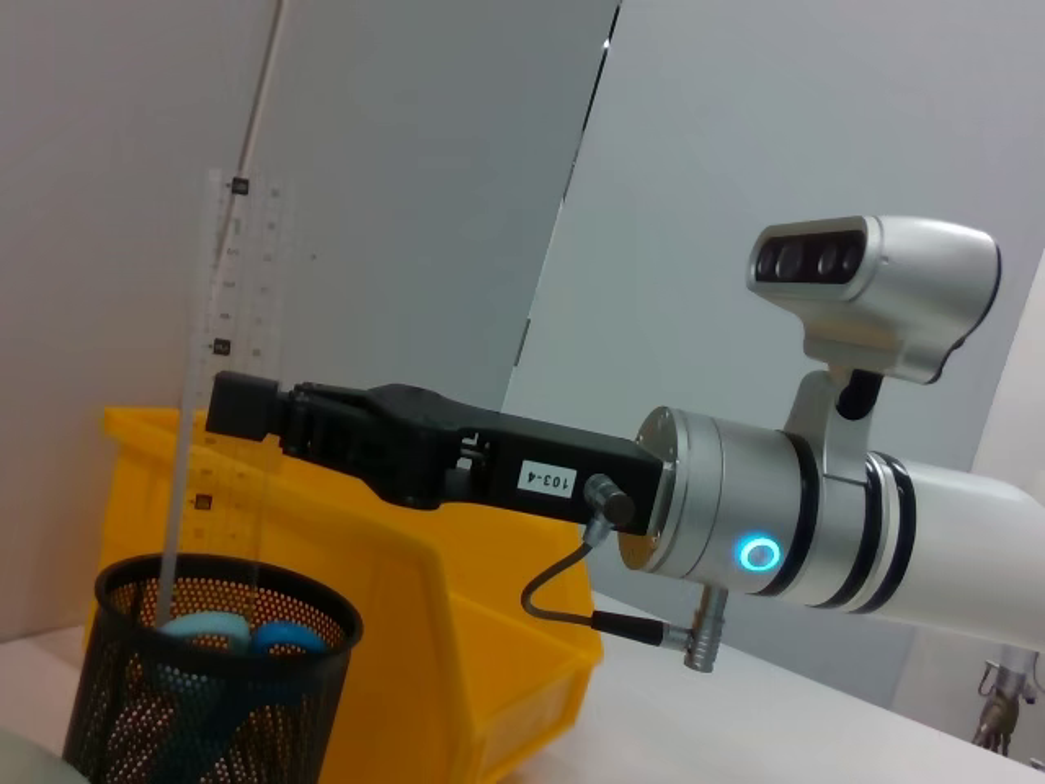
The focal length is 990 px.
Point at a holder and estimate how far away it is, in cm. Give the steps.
Location: (209, 670)
Endpoints: (85, 655), (338, 704)
Size in the image = sqrt((338 - 85)**2 + (704 - 655)**2) = 258 px
Actual size ~ 7.6 cm
Distance = focal length * actual size / size in the image = 990 * 7.6 / 258 = 29.2 cm
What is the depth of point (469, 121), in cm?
68.6
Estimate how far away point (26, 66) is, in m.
0.391
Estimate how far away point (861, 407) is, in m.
0.340
